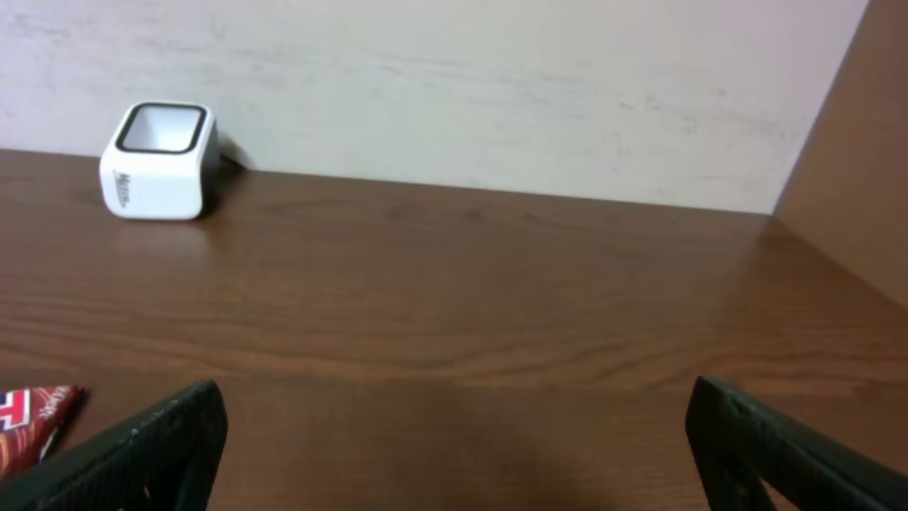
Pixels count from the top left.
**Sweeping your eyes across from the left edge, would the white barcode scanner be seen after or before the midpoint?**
Before.

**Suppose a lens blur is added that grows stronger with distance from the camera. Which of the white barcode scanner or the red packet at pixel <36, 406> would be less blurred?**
The red packet.

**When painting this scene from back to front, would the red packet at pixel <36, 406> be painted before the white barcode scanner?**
No.

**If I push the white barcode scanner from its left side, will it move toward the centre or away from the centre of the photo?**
Toward the centre.

